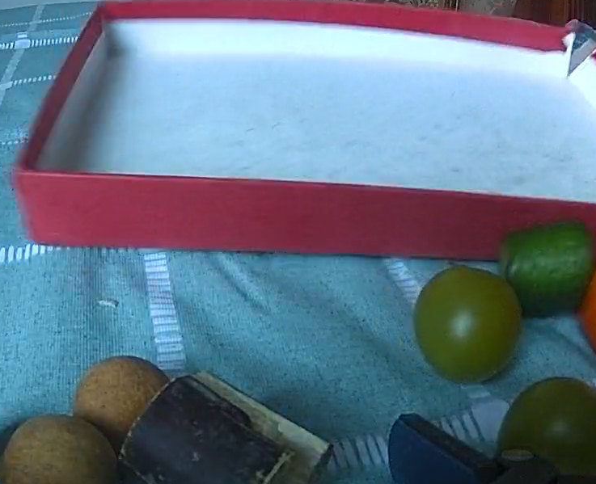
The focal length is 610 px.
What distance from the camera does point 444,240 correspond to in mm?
216

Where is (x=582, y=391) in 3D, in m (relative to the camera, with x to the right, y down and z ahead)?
(0.072, 0.035, 0.135)

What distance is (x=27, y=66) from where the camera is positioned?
388mm

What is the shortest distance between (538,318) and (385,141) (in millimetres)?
118

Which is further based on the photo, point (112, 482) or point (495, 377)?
point (495, 377)

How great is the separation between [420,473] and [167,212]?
12.4 cm

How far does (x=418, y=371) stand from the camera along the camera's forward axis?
179 millimetres

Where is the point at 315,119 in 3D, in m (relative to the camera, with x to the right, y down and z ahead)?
(0.010, -0.060, 0.291)

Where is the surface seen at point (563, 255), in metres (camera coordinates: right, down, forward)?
(0.090, 0.004, 0.191)

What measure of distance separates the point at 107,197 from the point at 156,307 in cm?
4.2

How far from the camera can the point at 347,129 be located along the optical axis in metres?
0.29

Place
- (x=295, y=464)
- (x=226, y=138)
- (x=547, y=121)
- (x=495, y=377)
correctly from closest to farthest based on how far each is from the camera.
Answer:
(x=295, y=464) < (x=495, y=377) < (x=226, y=138) < (x=547, y=121)

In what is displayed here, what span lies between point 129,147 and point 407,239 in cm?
13.1

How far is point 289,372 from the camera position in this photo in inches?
6.81

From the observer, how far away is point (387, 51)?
1.141ft

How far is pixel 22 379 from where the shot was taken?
0.509ft

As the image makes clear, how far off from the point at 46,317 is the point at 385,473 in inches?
4.45

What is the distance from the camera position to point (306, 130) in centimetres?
28.3

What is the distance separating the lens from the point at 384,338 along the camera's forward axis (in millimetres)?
190

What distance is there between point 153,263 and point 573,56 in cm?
30.5

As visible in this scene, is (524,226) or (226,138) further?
(226,138)

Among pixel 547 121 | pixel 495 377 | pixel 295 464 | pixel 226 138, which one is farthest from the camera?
pixel 547 121

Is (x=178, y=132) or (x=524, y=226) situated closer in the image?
(x=524, y=226)
